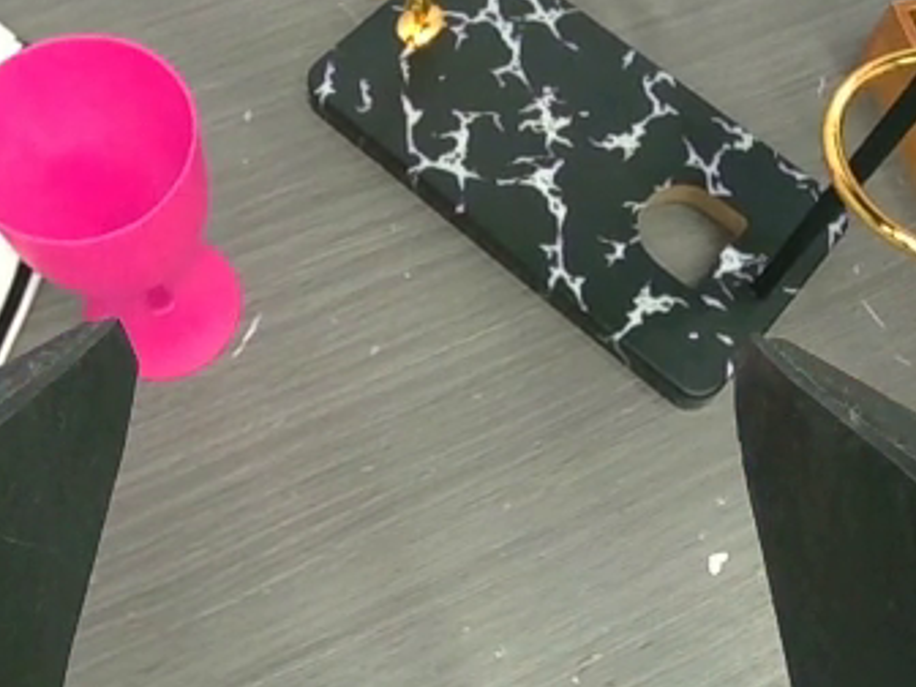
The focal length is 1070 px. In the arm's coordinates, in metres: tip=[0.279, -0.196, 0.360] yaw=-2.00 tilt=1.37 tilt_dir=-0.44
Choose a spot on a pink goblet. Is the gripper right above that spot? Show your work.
Pink goblet: at (80, 148)
Spot straight below the gripper: (395, 645)
Offset right in the picture ≈ -0.131 m
Offset up in the picture ≈ 0.172 m
Picture right, in the arm's axes = (cos(yaw), sin(yaw)) = (cos(-2.00), sin(-2.00)) = (-0.416, -0.909)
Picture up, in the arm's axes = (-sin(yaw), cos(yaw)) = (0.909, -0.416)
Move = offset right * picture right + offset up * picture up = -0.131 * (-0.416, -0.909) + 0.172 * (0.909, -0.416) = (0.211, 0.048) m
Goal = tip + move = (0.279, -0.196) + (0.211, 0.048) = (0.490, -0.148) m
Length of the move = sqrt(0.211^2 + 0.048^2) = 0.216 m
Lined up (within 0.02 m)? 0.216 >= 0.02, so no
